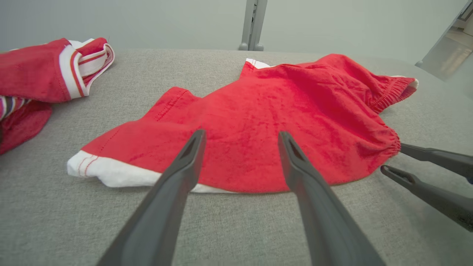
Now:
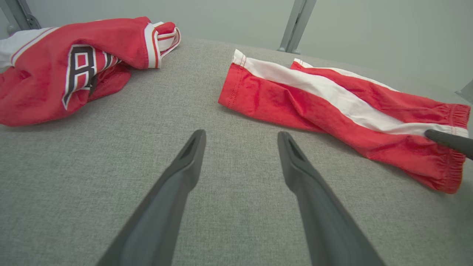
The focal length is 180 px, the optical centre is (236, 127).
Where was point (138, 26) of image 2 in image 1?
[50, 53]
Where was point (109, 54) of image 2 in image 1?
[9, 96]
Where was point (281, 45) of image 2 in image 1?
[242, 41]
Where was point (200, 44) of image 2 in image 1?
[142, 56]
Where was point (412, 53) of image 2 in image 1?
[372, 30]
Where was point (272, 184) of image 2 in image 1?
[223, 221]
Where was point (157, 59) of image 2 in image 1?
[80, 87]
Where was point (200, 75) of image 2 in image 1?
[137, 96]
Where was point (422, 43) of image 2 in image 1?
[381, 20]
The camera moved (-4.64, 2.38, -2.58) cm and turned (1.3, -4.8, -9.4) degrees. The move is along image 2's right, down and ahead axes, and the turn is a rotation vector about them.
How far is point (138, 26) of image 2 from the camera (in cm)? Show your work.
Same point in image 1: (50, 53)
Lens distortion: too large to triangulate
Estimated depth ≈ 23.2 cm
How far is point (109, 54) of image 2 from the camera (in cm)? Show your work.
Same point in image 1: (9, 96)
Lens distortion: too large to triangulate
Estimated depth ≈ 19.1 cm
